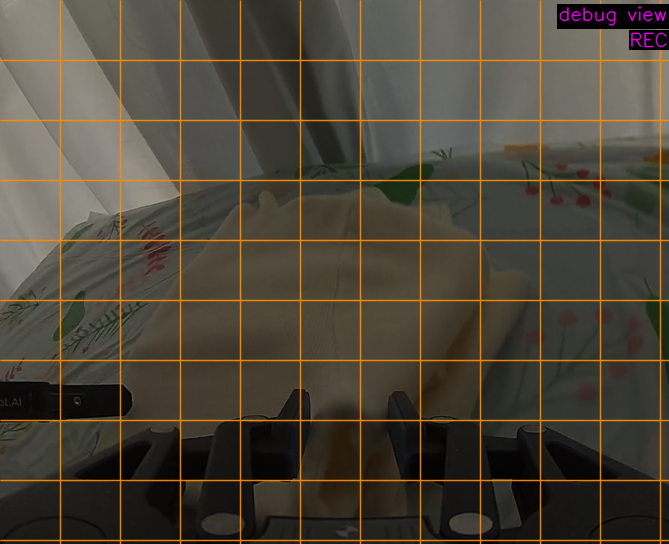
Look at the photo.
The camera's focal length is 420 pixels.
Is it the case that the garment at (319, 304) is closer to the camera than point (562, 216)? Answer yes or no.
yes
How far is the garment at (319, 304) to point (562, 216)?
~7.9 in
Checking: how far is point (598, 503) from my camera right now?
~2.0 in
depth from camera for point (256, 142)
~19.9 in
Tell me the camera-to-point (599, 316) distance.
~8.4 in
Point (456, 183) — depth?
~14.3 in
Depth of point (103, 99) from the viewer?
~21.1 in
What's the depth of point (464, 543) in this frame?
~2.0 in
